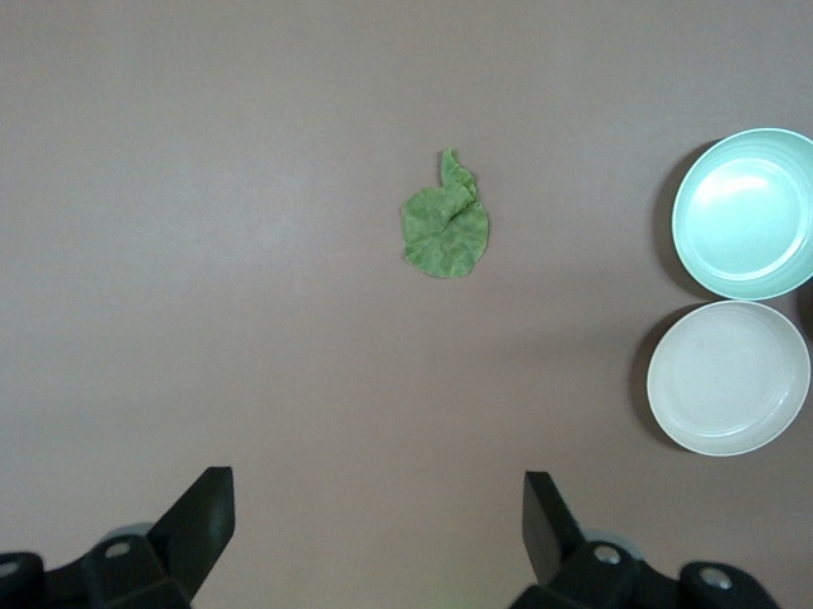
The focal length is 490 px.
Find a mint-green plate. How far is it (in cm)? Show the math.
Location: (743, 203)
Endpoints: (742, 132), (742, 298)
Span in pixels = 298 - 132 = 166 px
Actual span ≈ 19.3 cm
Distance from the camera = focal length · actual span / span in pixels = 490 · 19.3 / 166 = 57.0 cm
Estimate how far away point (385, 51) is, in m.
0.571
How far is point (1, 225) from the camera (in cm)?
60.7
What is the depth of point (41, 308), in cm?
62.2
